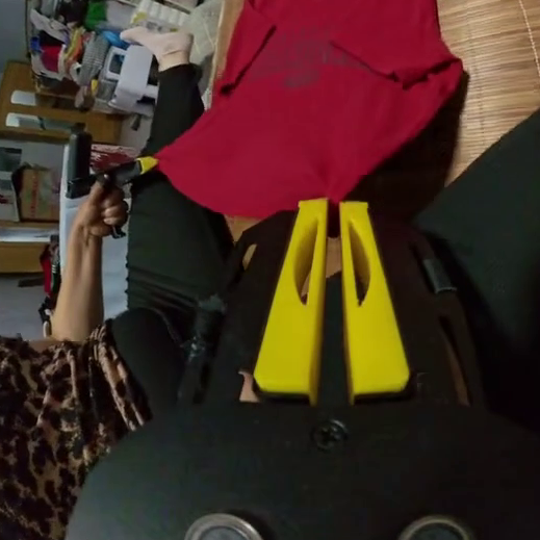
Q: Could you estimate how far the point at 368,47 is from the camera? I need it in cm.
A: 20.3
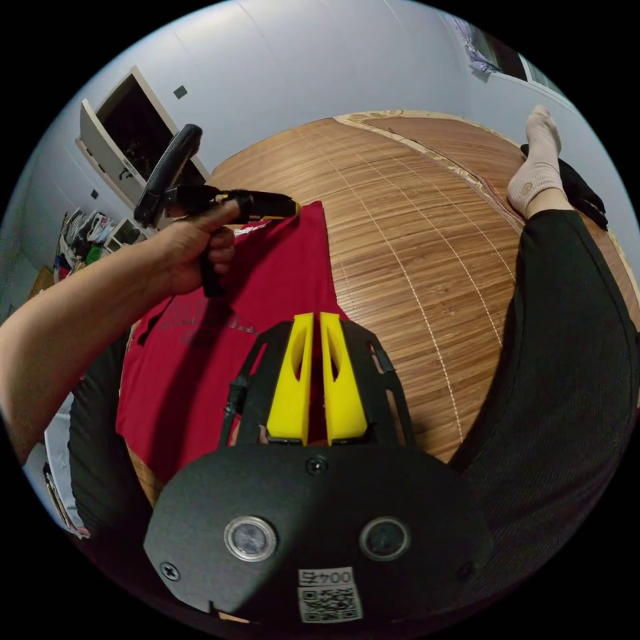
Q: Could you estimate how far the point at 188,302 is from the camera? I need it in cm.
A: 23.2
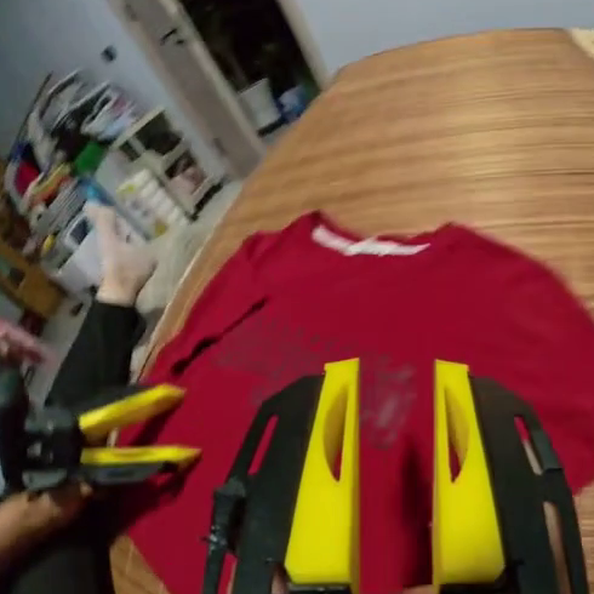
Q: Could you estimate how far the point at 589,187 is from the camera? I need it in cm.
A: 25.5
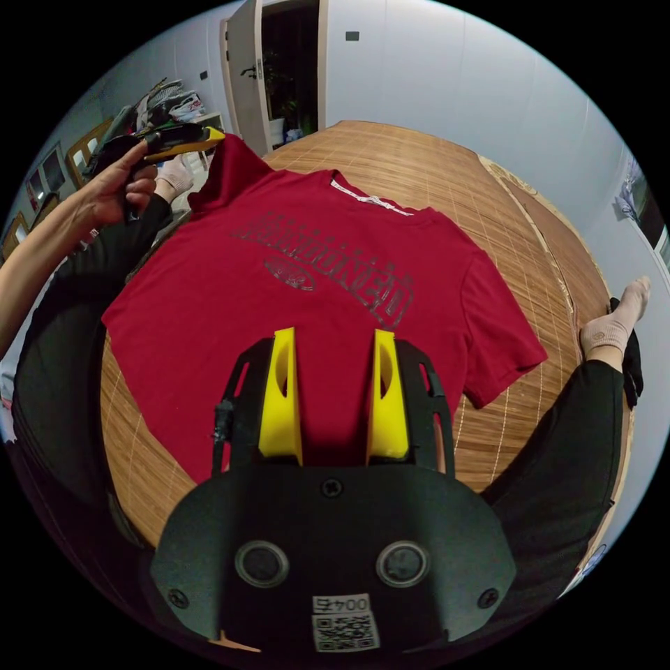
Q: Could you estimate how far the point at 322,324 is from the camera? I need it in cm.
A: 16.2
